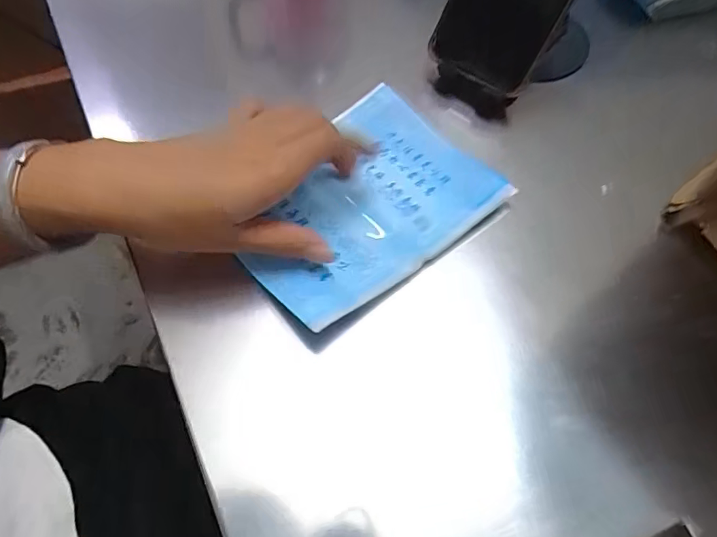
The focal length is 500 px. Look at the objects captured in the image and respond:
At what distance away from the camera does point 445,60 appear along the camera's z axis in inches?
14.56

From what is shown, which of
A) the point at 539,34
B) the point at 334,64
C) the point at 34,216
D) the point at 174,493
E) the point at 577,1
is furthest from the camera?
the point at 334,64

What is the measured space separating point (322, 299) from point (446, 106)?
0.186 metres

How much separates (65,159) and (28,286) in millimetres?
1080

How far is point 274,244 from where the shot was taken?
0.267 metres

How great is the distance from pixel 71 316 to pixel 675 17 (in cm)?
118.3

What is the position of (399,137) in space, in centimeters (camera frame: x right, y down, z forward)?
(2.8, -9.1, 34.6)

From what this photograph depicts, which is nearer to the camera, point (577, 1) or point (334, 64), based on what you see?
point (577, 1)

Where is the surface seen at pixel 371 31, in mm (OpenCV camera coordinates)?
(18, -336, 712)

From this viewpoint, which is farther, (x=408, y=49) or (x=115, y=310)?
(x=115, y=310)

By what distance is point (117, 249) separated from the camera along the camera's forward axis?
43.94 inches

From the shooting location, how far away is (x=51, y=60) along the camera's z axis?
0.801 metres

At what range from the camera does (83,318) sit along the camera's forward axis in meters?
1.120

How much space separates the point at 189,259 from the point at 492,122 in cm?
23.6

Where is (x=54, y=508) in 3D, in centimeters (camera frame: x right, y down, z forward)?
(-18.8, 14.9, 30.4)

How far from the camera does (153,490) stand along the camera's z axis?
403mm

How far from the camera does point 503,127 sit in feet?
1.218

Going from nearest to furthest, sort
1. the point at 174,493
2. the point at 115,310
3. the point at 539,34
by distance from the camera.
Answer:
the point at 539,34, the point at 174,493, the point at 115,310

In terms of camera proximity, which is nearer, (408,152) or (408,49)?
(408,152)

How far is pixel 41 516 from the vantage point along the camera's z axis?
0.297 m

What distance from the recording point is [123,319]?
3.435ft

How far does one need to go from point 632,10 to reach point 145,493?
1.809 ft
